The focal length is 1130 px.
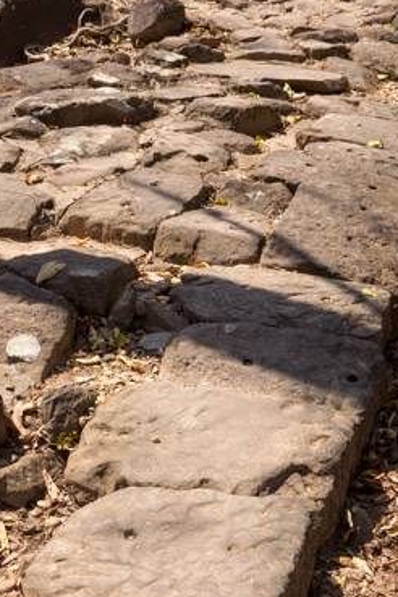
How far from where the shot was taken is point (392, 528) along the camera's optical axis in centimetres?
309

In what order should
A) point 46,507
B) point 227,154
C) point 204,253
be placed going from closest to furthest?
point 46,507, point 204,253, point 227,154

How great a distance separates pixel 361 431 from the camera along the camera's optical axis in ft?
10.6

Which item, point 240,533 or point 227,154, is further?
point 227,154

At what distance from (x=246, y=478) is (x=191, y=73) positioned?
4.30 m

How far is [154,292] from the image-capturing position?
3.98m

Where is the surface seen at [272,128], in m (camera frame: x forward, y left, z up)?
(5.90, -0.39, 0.89)

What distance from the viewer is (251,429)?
309 centimetres

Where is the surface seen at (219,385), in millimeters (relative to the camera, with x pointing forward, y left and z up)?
(3354, -60, -257)

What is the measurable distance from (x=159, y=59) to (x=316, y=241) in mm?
3175

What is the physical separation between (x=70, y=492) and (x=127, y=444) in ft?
0.64

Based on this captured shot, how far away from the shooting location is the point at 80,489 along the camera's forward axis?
299 centimetres

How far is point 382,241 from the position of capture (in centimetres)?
434

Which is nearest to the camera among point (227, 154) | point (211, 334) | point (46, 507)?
point (46, 507)

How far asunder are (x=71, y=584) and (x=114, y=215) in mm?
2201

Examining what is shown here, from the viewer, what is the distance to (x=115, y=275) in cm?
393

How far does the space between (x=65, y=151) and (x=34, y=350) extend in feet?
6.63

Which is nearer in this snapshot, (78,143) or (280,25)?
(78,143)

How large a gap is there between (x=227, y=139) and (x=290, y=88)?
1210mm

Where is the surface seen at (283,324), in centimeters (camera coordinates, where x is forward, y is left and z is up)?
(370, -28, -8)

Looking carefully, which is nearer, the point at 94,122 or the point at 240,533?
the point at 240,533

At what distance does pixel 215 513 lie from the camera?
9.03ft

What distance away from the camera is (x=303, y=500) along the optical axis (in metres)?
2.82
